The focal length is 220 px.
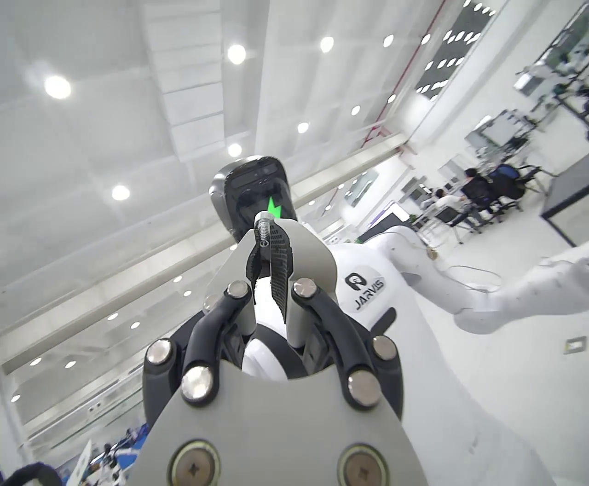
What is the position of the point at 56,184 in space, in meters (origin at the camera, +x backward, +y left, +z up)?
(-2.781, 2.974, 0.694)

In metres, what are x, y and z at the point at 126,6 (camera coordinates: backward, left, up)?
(-1.968, 1.535, 2.303)

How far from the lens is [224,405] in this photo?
0.05 m

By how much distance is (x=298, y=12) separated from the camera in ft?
9.26

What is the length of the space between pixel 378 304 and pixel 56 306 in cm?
565.4

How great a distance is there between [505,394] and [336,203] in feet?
21.55

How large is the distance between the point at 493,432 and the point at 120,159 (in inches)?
161.00

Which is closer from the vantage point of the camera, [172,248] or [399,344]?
[399,344]

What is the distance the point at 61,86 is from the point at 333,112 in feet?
14.94

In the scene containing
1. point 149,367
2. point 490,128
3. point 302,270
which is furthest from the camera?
point 490,128

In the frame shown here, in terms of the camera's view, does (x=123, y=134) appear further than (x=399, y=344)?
Yes

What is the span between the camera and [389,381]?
6.2 centimetres

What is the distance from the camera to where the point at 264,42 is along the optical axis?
292.5 centimetres

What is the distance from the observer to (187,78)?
110.08 inches

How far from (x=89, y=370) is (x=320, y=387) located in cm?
762.5

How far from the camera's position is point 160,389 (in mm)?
61

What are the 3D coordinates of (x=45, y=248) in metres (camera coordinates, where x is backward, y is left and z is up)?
(-3.277, 3.672, -0.171)

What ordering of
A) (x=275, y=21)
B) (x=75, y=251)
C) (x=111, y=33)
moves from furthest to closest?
(x=75, y=251)
(x=275, y=21)
(x=111, y=33)

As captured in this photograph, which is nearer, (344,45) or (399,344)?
(399,344)

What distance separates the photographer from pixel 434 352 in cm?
35.9

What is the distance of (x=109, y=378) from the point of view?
211.10 inches

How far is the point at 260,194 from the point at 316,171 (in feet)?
20.15

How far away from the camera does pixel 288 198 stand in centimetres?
47.8
